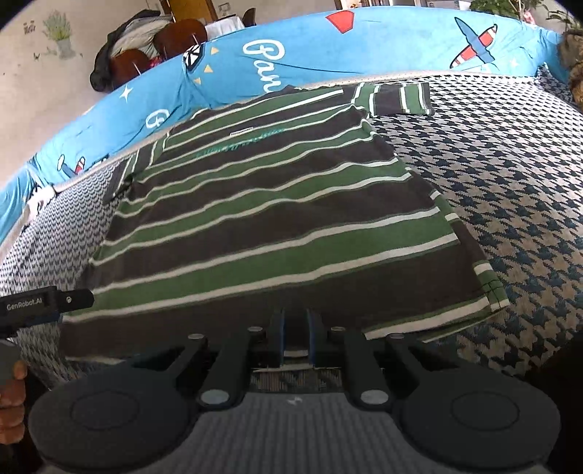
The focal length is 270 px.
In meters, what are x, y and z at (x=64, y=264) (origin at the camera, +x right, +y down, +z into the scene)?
(-0.364, 0.017, 0.318)

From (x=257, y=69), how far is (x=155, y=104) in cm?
25.9

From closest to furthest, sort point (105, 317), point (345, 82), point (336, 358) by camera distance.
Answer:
point (336, 358) < point (105, 317) < point (345, 82)

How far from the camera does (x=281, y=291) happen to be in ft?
0.601

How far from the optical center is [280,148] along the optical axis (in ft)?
1.055

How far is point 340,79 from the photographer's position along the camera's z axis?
464 mm

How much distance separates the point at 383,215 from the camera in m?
0.198

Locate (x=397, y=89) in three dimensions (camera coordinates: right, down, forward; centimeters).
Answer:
(16.4, -25.8, 35.0)

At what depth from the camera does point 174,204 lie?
302 millimetres

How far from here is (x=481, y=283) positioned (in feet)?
0.459

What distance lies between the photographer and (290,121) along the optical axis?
0.368m

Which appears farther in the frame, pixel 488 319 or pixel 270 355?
pixel 488 319

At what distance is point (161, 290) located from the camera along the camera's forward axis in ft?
0.699

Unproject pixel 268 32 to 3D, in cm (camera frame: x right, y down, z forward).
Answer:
(-5.3, -45.9, 42.6)

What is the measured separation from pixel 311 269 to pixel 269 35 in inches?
20.68

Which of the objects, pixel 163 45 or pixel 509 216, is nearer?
pixel 509 216

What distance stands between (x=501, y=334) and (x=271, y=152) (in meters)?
0.305

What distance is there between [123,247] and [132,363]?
264 mm

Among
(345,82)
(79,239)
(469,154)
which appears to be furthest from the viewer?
(345,82)

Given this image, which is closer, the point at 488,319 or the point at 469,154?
the point at 488,319

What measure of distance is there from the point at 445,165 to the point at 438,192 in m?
0.065

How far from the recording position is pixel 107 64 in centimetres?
112.3

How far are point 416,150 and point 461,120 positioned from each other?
0.369 feet
